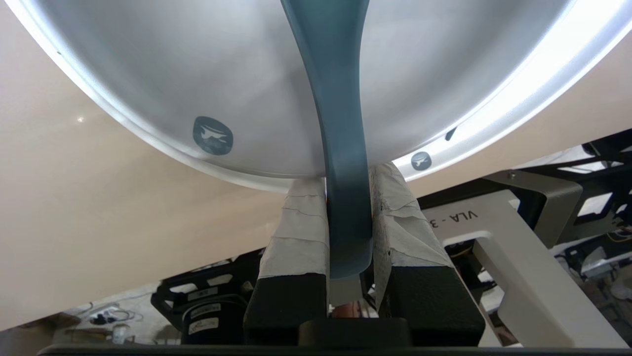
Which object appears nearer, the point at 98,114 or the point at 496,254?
the point at 98,114

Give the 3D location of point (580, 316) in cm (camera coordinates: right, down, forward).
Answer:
(24.2, 12.3, 29.0)

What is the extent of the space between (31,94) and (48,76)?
17mm

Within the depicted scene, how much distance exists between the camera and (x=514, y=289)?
33.7cm

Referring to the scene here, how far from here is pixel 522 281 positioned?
0.331m

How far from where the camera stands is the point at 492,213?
15.27 inches

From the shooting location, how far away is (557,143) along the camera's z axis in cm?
26.6

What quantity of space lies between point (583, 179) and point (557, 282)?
162mm

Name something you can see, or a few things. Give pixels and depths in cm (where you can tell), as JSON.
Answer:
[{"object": "plate", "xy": [493, 118], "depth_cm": 17.0}, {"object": "spoon", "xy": [340, 149]}]

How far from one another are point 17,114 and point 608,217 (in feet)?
2.126

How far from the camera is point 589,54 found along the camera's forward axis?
5.79 inches

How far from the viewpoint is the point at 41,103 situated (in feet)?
0.604

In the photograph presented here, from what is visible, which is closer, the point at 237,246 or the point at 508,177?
the point at 237,246

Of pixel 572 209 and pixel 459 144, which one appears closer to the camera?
pixel 459 144

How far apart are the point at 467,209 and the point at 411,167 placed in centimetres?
26.0

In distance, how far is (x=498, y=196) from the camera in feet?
1.325

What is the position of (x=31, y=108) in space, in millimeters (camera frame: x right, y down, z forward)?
(-166, -43, 185)

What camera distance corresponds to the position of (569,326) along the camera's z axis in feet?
0.932
